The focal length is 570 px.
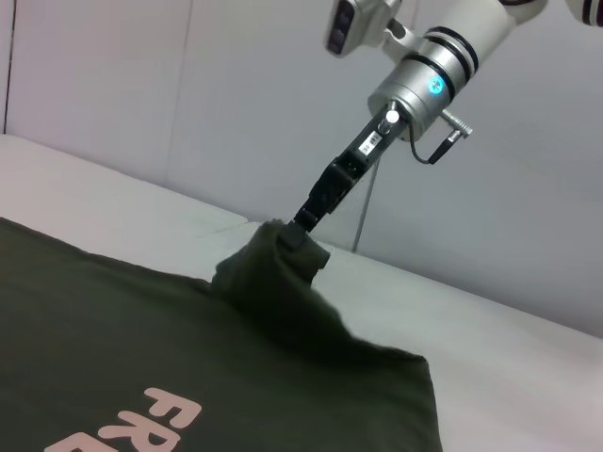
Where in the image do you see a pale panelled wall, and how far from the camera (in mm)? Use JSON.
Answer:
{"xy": [171, 86], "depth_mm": 957}

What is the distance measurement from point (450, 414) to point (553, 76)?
484mm

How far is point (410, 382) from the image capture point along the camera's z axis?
0.518 meters

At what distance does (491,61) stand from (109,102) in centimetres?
63.0

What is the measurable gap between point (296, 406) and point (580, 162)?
1.770 ft

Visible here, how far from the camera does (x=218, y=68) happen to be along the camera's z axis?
0.919m

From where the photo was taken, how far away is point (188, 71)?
0.939 meters

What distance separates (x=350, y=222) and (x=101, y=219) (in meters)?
0.364

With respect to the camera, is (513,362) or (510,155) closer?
(513,362)

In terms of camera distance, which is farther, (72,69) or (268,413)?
(72,69)

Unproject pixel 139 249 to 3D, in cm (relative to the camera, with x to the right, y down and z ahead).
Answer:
(-19.0, 2.4, 70.5)

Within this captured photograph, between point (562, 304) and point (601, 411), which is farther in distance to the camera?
point (562, 304)

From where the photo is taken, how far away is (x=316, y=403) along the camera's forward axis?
0.461m

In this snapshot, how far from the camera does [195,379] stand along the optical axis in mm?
457

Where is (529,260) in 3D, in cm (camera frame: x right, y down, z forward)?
(32.8, 4.4, 81.3)

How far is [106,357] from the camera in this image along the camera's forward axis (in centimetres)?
46.0

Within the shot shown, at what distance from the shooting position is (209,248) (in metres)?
0.767

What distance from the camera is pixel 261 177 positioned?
93.2 cm
